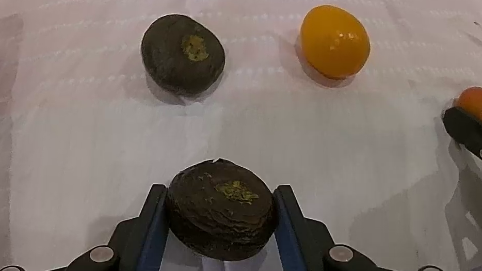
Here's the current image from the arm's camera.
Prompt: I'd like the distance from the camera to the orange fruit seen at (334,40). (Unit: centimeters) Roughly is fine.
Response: 14

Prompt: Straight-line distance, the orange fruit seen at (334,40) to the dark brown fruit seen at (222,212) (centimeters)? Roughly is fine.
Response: 10

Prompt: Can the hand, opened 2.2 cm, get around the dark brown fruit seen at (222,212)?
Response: Nope

